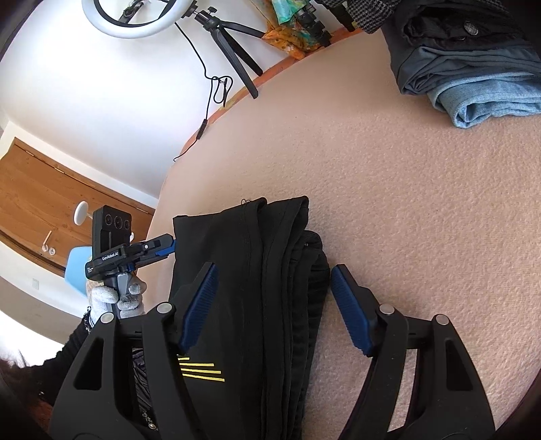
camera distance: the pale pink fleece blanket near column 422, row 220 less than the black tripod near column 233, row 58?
yes
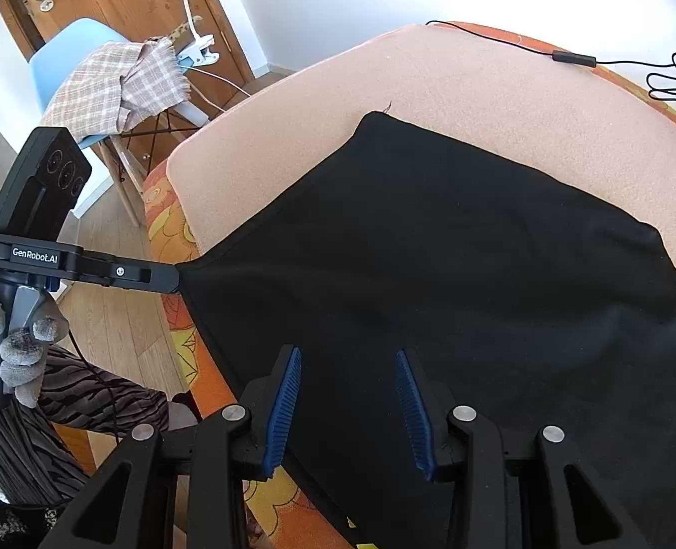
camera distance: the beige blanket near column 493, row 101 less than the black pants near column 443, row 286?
no
